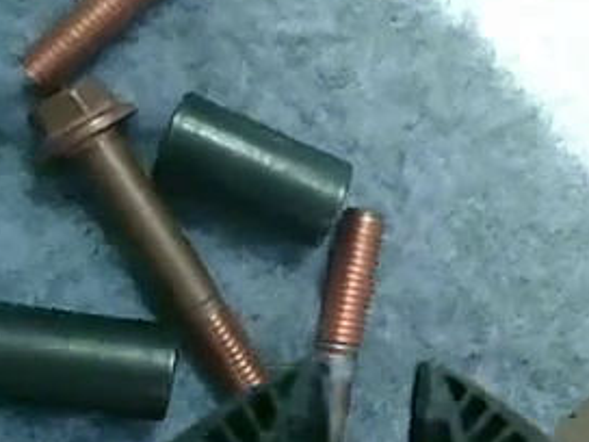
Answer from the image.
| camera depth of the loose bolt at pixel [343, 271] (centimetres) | 19.1 |
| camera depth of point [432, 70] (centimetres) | 20.1 |
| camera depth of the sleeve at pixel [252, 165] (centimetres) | 18.1 |
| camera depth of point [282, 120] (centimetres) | 19.7 |
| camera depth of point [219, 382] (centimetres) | 19.0 |
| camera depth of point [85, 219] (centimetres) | 19.1 |
